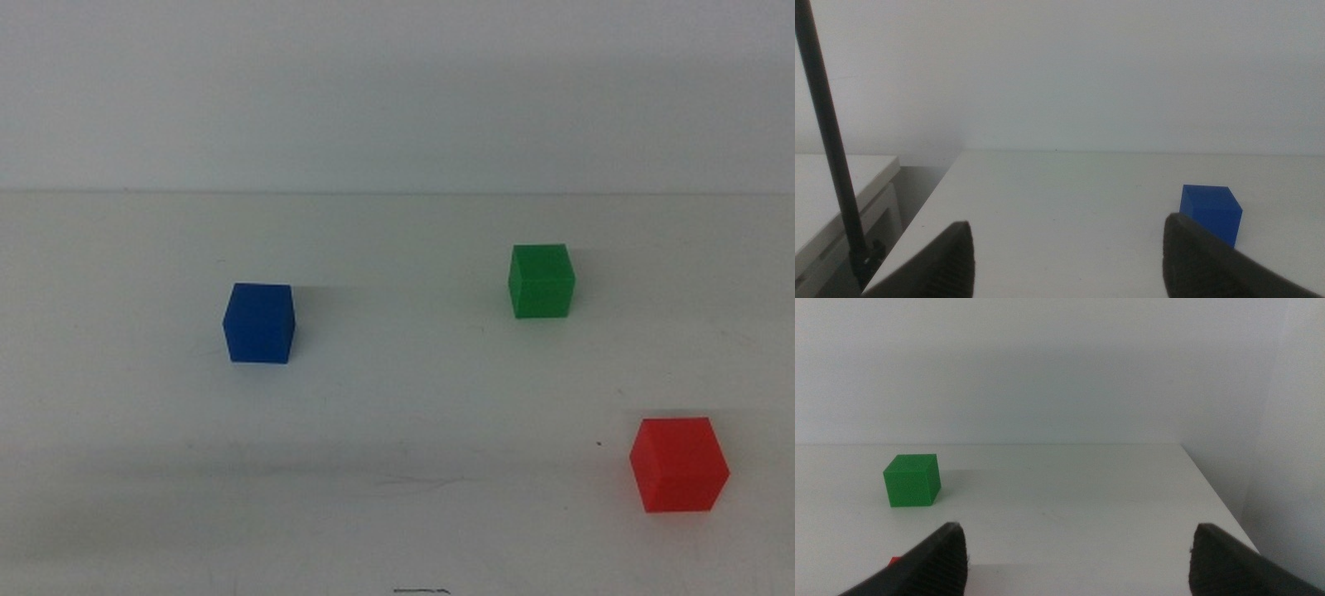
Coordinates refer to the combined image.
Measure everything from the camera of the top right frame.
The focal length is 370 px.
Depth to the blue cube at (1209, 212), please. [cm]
38.9 cm
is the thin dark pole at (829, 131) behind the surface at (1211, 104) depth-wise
no
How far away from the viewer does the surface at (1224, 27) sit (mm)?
569 mm
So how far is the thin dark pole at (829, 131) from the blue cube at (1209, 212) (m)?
0.433 m
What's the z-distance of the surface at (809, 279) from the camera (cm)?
44.2 cm
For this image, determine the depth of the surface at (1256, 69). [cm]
59.1 cm
